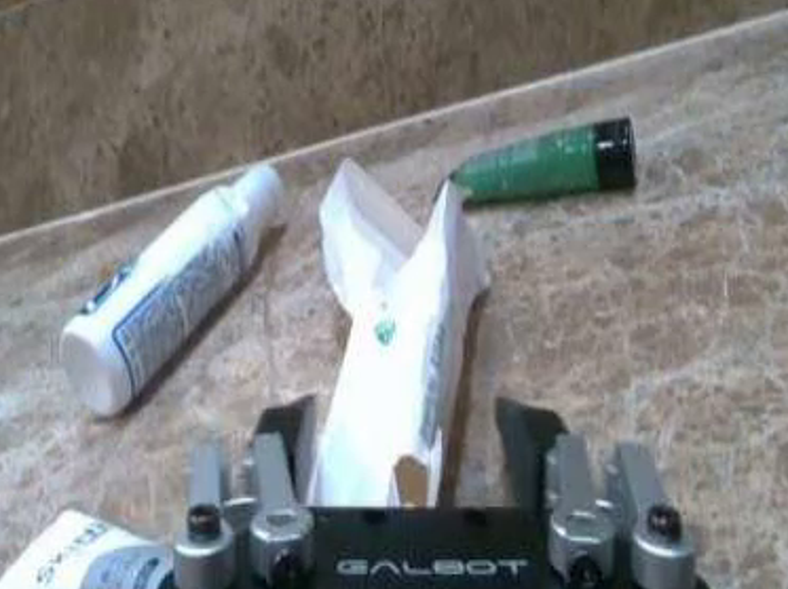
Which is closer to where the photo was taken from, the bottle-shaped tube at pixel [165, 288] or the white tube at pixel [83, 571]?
white tube
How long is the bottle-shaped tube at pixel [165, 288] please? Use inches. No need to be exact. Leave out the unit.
6
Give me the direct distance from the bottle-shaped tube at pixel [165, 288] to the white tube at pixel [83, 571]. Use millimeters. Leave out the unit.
117
